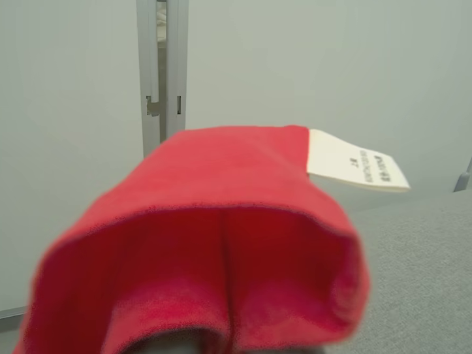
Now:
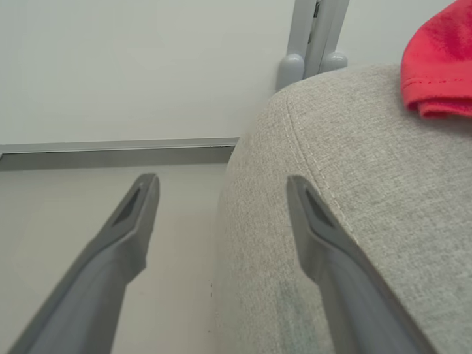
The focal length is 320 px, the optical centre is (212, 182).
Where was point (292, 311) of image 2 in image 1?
out of view
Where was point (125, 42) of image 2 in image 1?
[32, 219]
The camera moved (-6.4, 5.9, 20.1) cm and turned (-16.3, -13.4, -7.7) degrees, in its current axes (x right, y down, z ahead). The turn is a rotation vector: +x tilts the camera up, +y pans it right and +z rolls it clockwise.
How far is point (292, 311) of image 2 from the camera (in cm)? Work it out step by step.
Same point in image 1: out of view, so can't triangulate
Depth ≈ 14.0 cm
